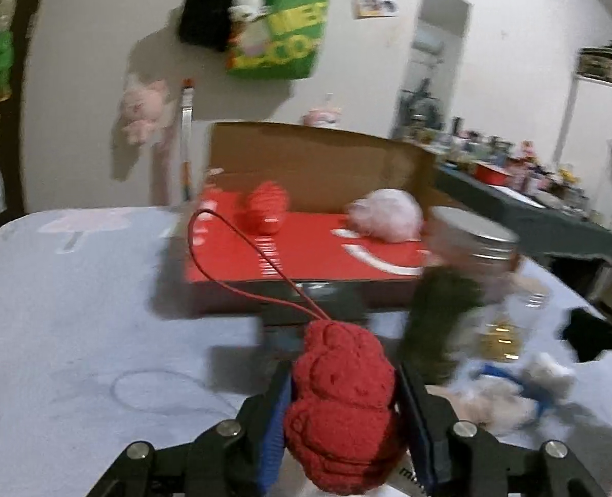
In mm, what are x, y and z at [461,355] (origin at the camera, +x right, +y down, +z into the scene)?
(107, 73, 191)

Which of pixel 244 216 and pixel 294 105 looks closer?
pixel 244 216

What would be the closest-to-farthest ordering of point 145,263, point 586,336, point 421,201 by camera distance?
point 586,336, point 145,263, point 421,201

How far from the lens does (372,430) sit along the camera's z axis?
0.08m

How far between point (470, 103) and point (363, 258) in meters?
1.45

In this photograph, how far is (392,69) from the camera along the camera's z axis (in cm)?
121.1

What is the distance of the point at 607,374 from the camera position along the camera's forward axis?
21.2 centimetres

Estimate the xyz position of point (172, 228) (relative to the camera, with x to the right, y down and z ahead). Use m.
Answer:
(-0.178, -0.030, 0.395)

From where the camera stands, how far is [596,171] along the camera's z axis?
1264 mm

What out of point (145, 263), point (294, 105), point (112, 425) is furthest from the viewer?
point (294, 105)

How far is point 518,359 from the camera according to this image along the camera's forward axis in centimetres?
23.8

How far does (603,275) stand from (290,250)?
193.2 centimetres

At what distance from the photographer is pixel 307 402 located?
0.10 metres

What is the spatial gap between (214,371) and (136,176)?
4.100 ft

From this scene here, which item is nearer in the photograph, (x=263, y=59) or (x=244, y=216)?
(x=244, y=216)

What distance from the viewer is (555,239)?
3.198 feet

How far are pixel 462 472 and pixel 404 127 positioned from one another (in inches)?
59.13

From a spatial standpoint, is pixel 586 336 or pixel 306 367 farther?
pixel 586 336

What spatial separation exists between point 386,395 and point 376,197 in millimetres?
390

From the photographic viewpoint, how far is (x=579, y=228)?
1000 millimetres

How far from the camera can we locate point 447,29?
3.733 feet

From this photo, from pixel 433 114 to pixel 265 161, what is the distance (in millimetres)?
1230

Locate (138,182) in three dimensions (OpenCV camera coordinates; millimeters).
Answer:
(-716, -299, 1195)
